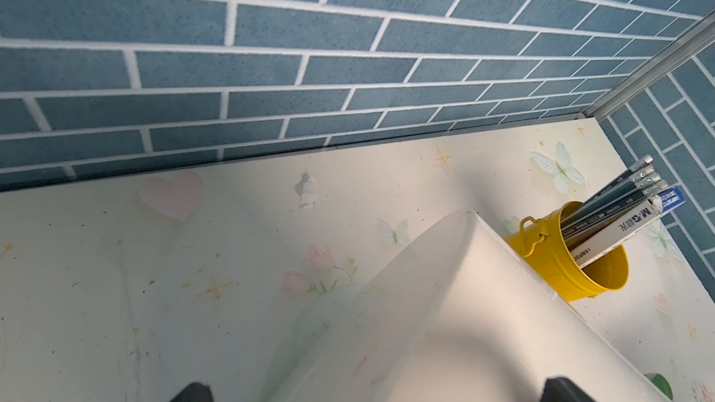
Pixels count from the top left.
quick check: the yellow bucket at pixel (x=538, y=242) left or right of the tool tip
right
By how much should the gripper move forward to bring its tips level with the yellow bucket? Report lengths in centimetres. No need to be exact.
24
